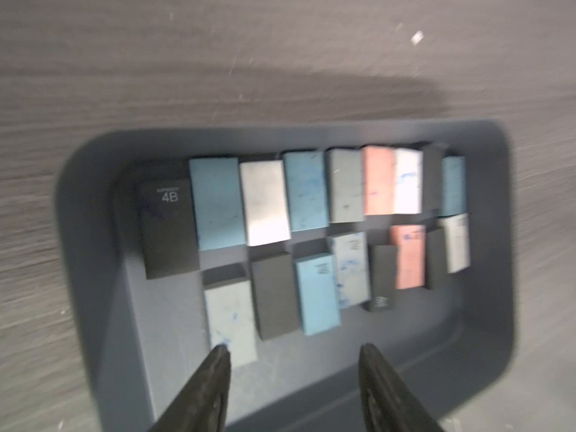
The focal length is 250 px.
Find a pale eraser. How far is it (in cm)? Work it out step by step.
Position in the image: (231, 317)
Edge pixels: (226, 284), (237, 366)
Size in pixels = sqrt((237 - 226)^2 + (366 - 284)^2) = 83 px
Actual size: about 4.5 cm
Depth = focal length * actual size / size in pixels = 250 * 4.5 / 83 = 13.6 cm
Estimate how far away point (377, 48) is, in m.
0.187
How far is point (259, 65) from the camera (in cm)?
15.3
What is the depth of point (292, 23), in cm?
16.0
